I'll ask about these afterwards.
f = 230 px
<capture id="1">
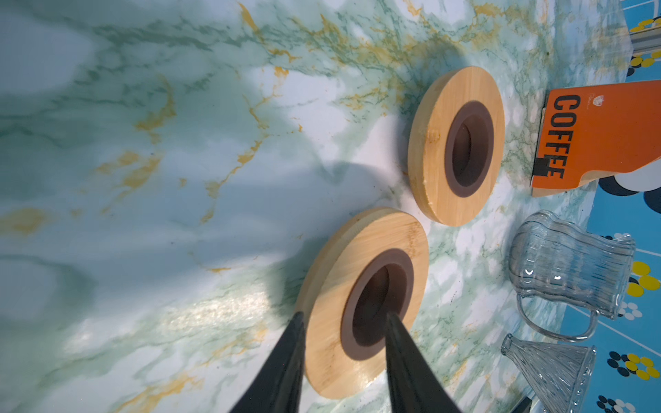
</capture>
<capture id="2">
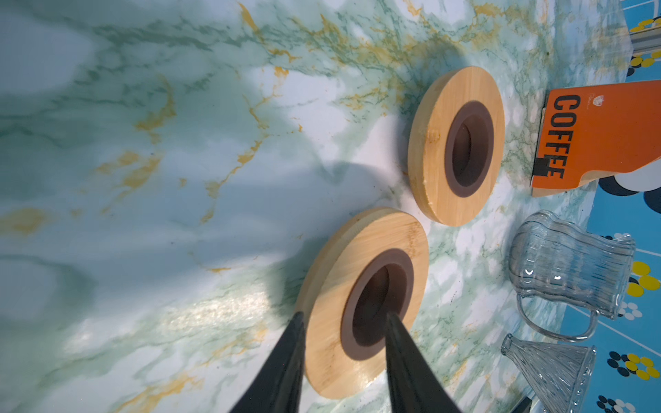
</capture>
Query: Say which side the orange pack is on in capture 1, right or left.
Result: Right
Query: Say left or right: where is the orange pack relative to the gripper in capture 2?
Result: Right
